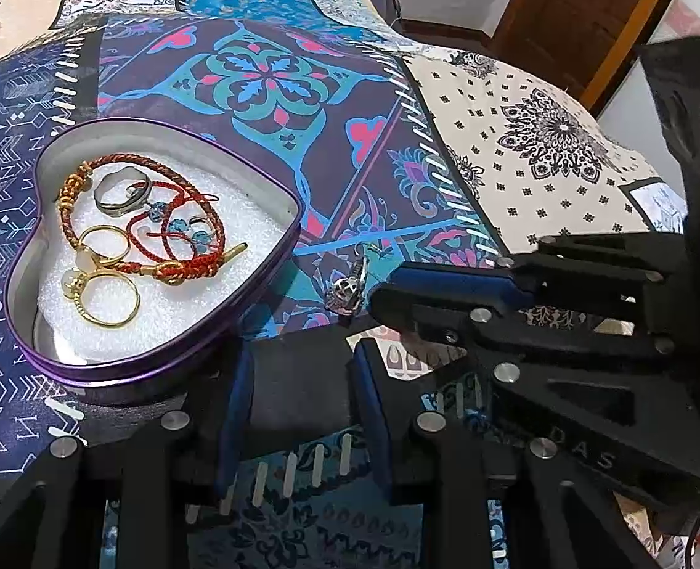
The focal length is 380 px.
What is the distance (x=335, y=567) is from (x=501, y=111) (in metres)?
0.307

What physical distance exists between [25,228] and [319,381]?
0.439 ft

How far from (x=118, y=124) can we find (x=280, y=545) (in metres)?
0.155

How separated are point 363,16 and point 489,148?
1.483ft

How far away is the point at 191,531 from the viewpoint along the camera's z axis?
8.4 centimetres

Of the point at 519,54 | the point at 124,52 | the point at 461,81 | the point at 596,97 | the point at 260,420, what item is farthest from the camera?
the point at 519,54

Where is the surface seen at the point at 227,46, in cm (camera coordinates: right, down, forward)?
(-6.9, -13.9, 18.2)

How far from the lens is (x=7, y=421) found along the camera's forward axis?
3.11 inches

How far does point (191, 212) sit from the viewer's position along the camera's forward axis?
121mm

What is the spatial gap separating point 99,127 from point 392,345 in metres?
0.142

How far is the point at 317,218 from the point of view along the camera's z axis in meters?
0.169

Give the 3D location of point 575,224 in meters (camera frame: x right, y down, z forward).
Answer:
(0.141, -0.034, 0.203)

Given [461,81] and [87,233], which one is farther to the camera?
[461,81]

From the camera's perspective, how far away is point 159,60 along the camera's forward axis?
162mm

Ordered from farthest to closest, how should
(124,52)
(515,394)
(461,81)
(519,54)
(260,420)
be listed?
(519,54), (461,81), (124,52), (260,420), (515,394)

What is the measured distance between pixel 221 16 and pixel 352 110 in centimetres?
32.9

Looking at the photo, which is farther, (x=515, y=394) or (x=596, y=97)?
(x=596, y=97)

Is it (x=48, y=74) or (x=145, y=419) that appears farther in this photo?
(x=48, y=74)

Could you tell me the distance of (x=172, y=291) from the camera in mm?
105

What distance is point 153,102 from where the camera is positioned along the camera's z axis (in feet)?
0.507

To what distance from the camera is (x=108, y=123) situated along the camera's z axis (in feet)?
0.369

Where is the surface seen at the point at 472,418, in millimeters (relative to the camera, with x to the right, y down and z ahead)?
(49, 53, 137)

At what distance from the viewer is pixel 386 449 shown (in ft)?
0.244
